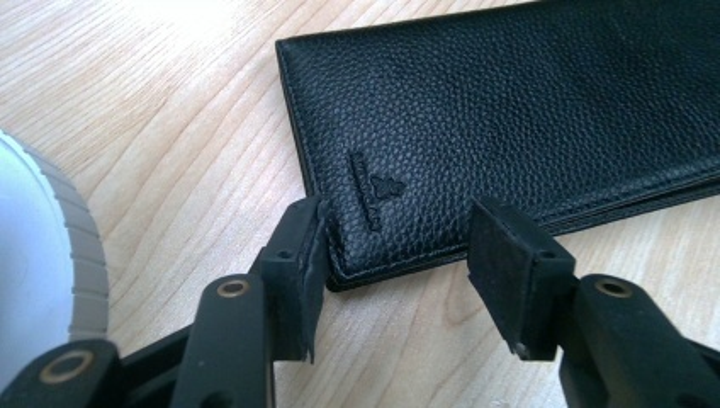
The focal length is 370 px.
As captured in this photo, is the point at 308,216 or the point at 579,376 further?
the point at 308,216

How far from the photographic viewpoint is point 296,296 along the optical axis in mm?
71

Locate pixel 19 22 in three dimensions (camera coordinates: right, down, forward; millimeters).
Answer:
(-137, -73, 148)

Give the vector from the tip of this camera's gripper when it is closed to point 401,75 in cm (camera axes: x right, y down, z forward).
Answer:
(0.4, -4.9, 0.6)

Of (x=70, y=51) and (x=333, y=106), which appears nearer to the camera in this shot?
(x=333, y=106)

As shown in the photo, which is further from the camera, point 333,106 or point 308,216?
point 333,106

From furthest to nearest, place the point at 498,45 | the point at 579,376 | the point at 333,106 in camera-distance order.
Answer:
the point at 498,45 > the point at 333,106 > the point at 579,376

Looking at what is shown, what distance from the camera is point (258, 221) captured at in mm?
125

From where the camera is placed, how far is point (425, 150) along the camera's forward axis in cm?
10.5

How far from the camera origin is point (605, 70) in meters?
0.13

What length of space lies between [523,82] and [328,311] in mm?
99

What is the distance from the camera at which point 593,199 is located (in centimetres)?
10.0

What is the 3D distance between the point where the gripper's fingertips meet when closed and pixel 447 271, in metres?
0.03

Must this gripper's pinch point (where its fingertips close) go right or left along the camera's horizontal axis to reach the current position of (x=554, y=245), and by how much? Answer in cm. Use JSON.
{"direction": "right", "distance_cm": 2.8}

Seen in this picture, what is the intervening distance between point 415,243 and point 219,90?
10.0cm

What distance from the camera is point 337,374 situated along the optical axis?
109 millimetres

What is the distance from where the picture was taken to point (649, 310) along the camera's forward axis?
61mm

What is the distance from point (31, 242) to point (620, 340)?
14.1 cm

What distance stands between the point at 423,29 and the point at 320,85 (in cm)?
4.7

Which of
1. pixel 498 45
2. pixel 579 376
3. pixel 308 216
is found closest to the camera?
pixel 579 376

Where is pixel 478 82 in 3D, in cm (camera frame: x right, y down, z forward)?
(3.9, -4.0, 12.1)

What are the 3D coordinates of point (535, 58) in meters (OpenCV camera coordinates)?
(0.062, -0.051, 0.129)

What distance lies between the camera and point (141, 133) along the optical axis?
0.439ft

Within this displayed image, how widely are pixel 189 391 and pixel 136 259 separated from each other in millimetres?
86

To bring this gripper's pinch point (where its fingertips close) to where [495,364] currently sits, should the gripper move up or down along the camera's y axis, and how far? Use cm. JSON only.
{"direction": "down", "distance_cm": 4.2}

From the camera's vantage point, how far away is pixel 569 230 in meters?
0.10

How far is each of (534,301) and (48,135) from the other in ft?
0.53
